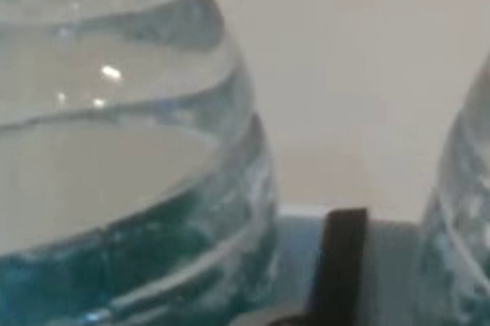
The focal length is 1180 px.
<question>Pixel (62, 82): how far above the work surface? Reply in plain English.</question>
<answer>Pixel (62, 82) is 0.156 m above the work surface.</answer>
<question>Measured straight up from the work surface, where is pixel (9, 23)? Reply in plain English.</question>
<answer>Pixel (9, 23) is 0.163 m above the work surface.</answer>
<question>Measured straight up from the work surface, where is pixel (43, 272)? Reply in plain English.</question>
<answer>Relative to the work surface, the height of pixel (43, 272) is 0.134 m.</answer>
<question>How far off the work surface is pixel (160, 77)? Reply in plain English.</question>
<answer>Pixel (160, 77) is 0.153 m above the work surface.</answer>
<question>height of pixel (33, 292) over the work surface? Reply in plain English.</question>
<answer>Measured up from the work surface, pixel (33, 292) is at 0.131 m.</answer>
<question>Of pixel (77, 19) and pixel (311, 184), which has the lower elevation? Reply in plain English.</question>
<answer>The one that's lower is pixel (311, 184).</answer>
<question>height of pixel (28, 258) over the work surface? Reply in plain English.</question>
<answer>Pixel (28, 258) is 0.136 m above the work surface.</answer>
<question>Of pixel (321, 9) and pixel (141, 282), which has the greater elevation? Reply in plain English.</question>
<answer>The one that's higher is pixel (141, 282).</answer>
